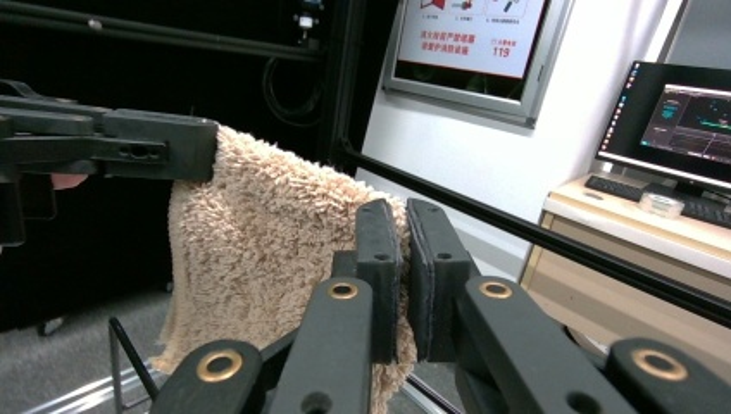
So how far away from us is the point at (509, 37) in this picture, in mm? 1145 mm
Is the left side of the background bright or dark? The left side of the background is mostly very dark.
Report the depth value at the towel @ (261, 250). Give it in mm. 161 mm
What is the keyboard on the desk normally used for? It is normally used for typing and entering commands into a computer.
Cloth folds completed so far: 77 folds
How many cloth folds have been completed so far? 77 folds have been completed so far.
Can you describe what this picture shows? Two black robotic grippers hold a fluffy beige cloth between them, with a framed notice on a white wall and a desk with a computer monitor and keyboard in the background.
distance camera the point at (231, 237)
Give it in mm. 162 mm
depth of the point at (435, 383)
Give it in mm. 1339 mm
